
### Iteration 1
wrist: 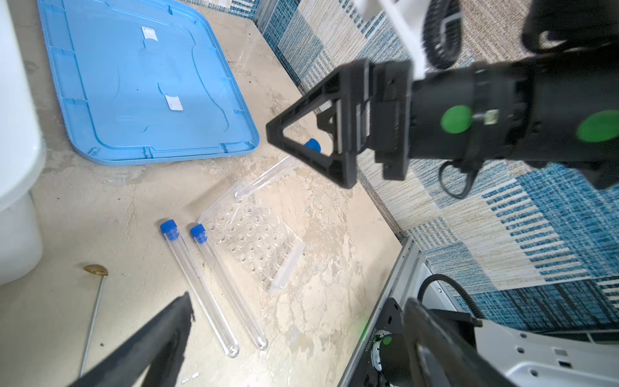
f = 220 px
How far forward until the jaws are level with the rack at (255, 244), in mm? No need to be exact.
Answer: 185

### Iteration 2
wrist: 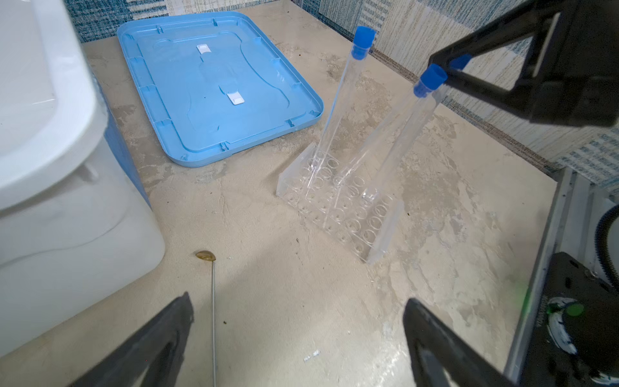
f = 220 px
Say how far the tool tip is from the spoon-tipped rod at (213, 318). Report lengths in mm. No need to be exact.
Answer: 145

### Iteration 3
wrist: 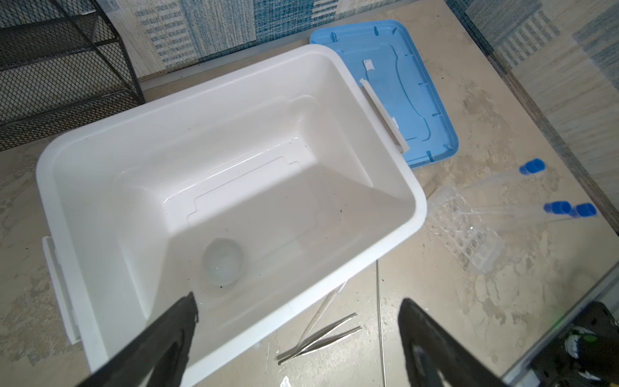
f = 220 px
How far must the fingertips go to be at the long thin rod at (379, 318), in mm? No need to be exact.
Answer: 338

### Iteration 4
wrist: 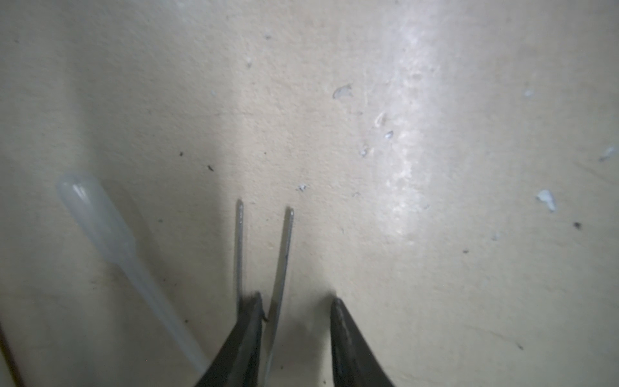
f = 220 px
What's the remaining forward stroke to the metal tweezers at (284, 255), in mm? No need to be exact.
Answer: 8

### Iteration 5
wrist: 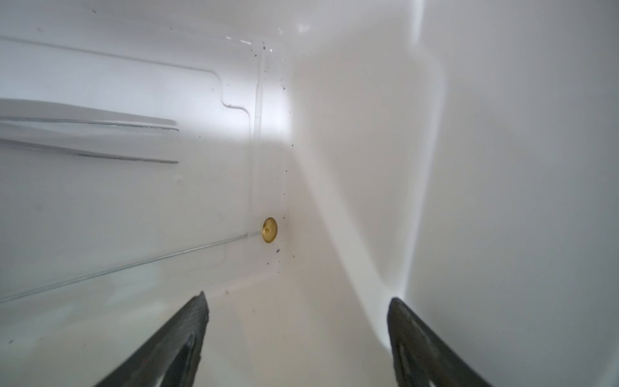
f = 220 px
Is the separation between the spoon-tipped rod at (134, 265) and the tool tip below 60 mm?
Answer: No.

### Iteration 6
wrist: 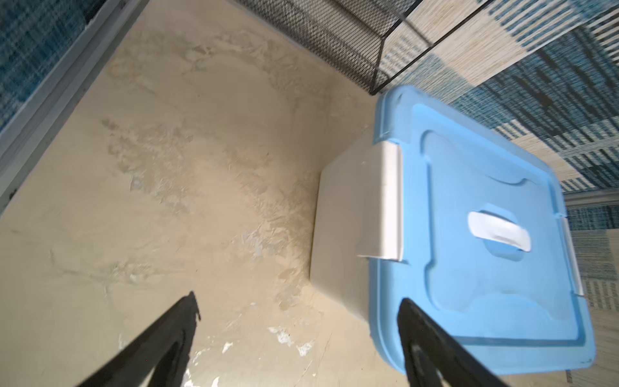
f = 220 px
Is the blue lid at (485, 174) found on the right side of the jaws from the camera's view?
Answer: Yes.
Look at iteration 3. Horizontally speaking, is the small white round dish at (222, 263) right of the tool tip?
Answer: No.
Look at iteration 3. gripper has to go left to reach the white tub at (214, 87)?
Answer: Yes.
